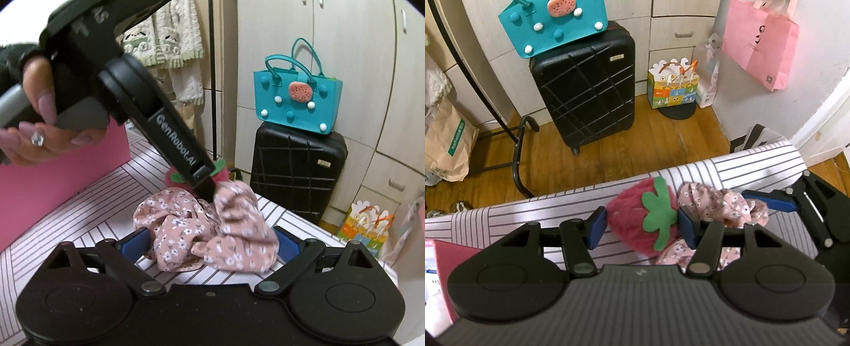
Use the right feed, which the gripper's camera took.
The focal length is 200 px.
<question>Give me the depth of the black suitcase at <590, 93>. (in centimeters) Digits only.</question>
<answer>66.0</answer>
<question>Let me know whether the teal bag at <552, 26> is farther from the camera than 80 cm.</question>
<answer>No</answer>
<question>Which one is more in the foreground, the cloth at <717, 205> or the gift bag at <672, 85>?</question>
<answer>cloth</answer>
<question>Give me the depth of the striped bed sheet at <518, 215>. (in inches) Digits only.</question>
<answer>6.7</answer>
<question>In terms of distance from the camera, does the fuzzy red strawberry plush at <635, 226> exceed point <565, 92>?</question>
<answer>No</answer>
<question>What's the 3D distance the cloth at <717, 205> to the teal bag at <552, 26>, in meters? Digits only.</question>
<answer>0.609</answer>
